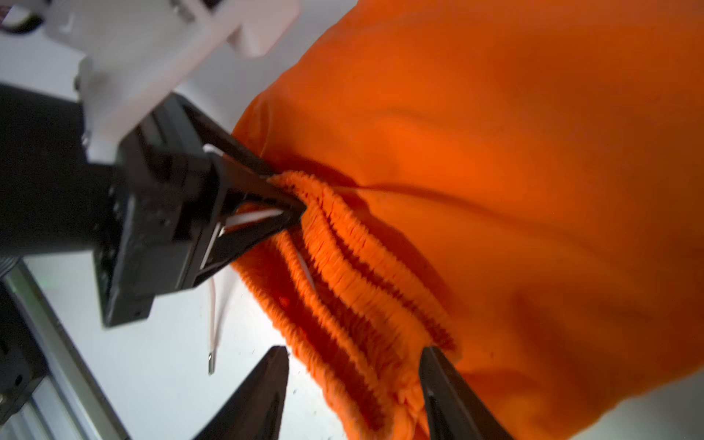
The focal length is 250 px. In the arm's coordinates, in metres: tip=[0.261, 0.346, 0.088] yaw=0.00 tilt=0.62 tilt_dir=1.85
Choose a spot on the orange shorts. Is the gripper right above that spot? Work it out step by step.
Orange shorts: pixel (534, 190)
Where the gripper would land: (368, 324)
Offset right in the picture ≈ 0.095 m
Offset up in the picture ≈ 0.071 m
Picture right, in the arm's axes = (cos(yaw), sin(yaw)) = (cos(0.00), sin(0.00)) = (1.000, 0.000)
Picture up, in the arm's axes = (-sin(yaw), cos(yaw)) = (0.000, 1.000)
Move = offset right · picture right + offset up · picture up = 0.095 · (1.000, 0.000) + 0.071 · (0.000, 1.000) = (0.095, 0.071) m
New position = tip + move = (0.261, 0.346) + (0.095, 0.071) = (0.356, 0.417) m
Distance to move = √(0.095² + 0.071²) = 0.119 m
Lined up (within 0.02 m)? 0.119 ≥ 0.02, so no
